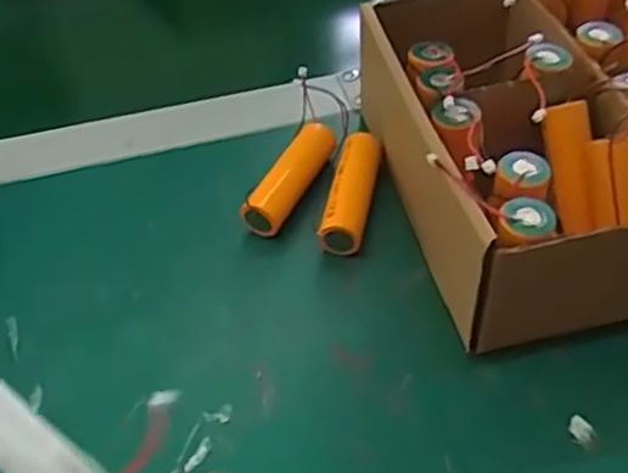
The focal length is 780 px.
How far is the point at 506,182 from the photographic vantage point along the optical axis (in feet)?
1.070

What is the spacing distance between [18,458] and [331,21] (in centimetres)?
82.4

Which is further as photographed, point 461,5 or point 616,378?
point 461,5

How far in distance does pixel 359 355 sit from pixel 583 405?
0.098m

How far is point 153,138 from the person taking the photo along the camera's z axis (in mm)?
466

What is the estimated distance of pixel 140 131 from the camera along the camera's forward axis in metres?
0.468

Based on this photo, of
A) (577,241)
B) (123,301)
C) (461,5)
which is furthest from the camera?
(461,5)

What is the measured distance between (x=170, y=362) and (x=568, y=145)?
20.8 cm

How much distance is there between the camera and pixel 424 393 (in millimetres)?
343

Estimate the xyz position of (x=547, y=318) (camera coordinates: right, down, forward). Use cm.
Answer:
(10.2, 3.6, 34.6)

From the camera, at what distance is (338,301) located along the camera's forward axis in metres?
0.380

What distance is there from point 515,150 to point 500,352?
0.299 feet

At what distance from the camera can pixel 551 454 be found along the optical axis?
0.323m

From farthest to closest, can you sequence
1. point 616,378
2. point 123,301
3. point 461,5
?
1. point 461,5
2. point 123,301
3. point 616,378

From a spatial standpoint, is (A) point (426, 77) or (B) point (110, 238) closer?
(A) point (426, 77)

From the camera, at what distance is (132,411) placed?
0.342 metres

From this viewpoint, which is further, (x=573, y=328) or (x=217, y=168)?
(x=217, y=168)

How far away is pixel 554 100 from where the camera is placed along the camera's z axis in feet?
1.209

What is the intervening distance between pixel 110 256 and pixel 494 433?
8.35 inches

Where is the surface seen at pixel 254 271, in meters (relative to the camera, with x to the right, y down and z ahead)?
(-0.030, 0.018, 0.397)

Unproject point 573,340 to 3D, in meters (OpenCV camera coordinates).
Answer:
(0.117, 0.047, 0.356)

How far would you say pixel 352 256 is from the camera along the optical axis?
39.6 centimetres

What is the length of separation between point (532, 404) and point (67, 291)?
231 millimetres
